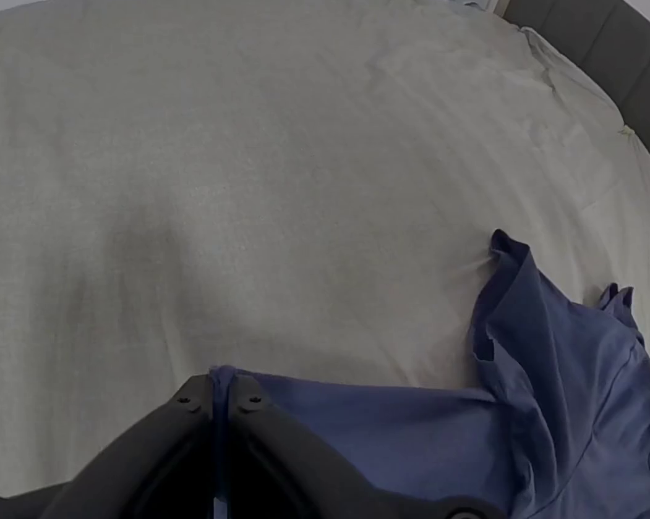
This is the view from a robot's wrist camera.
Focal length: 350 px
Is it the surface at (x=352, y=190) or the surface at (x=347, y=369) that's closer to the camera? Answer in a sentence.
When the surface at (x=352, y=190) and the surface at (x=347, y=369) are compared by distance to the camera, the closer is the surface at (x=347, y=369).

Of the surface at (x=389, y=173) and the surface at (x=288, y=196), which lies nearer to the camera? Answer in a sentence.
Out of the surface at (x=389, y=173) and the surface at (x=288, y=196), closest to the camera is the surface at (x=288, y=196).

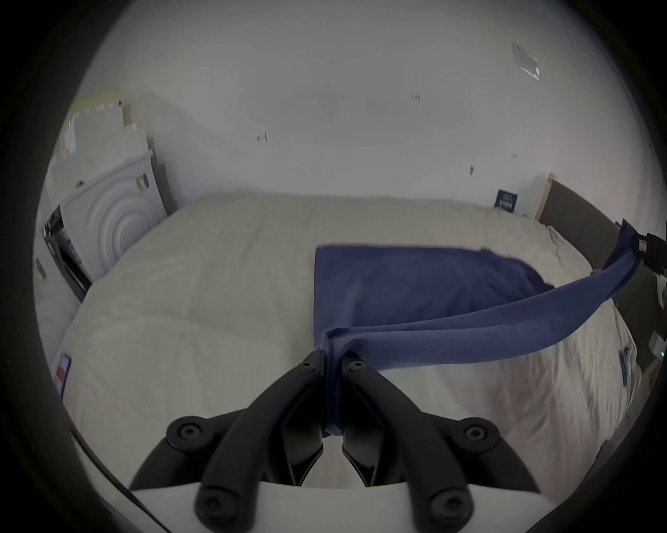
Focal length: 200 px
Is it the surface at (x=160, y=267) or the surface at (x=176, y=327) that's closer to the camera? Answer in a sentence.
When the surface at (x=160, y=267) and the surface at (x=176, y=327) are compared by distance to the camera, the closer is the surface at (x=176, y=327).

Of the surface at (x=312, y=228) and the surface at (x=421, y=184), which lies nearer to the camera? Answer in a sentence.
Out of the surface at (x=312, y=228) and the surface at (x=421, y=184), closest to the camera is the surface at (x=312, y=228).

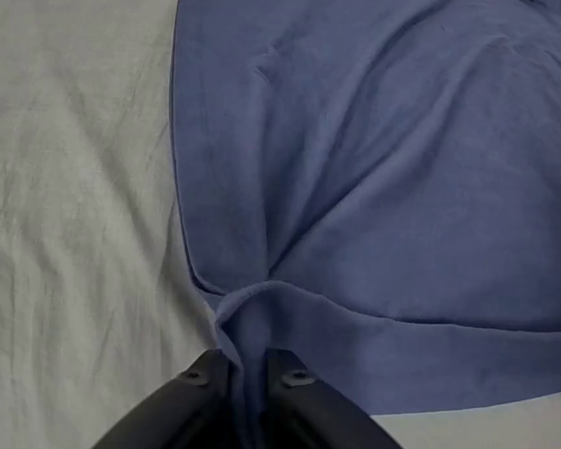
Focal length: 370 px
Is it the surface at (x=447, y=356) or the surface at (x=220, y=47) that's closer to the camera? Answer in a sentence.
When the surface at (x=447, y=356) and the surface at (x=220, y=47) are compared by distance to the camera, the closer is the surface at (x=447, y=356).

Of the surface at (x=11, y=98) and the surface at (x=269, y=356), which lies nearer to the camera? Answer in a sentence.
Out of the surface at (x=11, y=98) and the surface at (x=269, y=356), closest to the camera is the surface at (x=269, y=356).

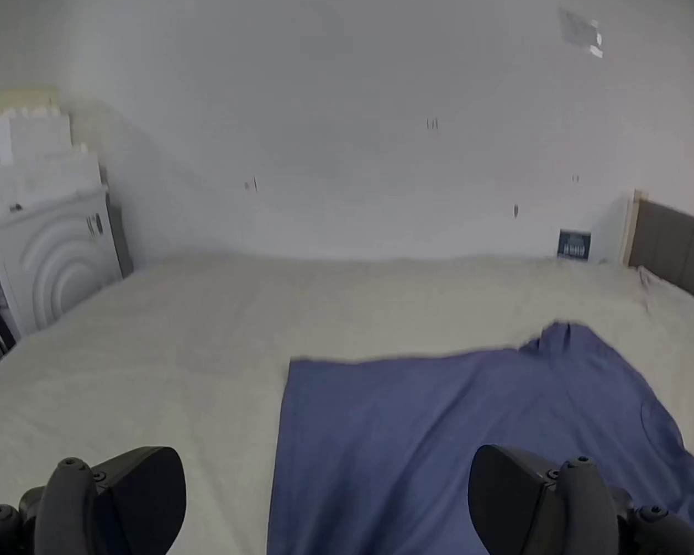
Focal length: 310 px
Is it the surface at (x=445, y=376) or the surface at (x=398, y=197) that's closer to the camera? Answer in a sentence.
When the surface at (x=445, y=376) and the surface at (x=398, y=197) are compared by distance to the camera, the closer is the surface at (x=445, y=376).

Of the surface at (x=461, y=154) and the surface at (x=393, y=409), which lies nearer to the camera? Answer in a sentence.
Out of the surface at (x=461, y=154) and the surface at (x=393, y=409), closest to the camera is the surface at (x=393, y=409).

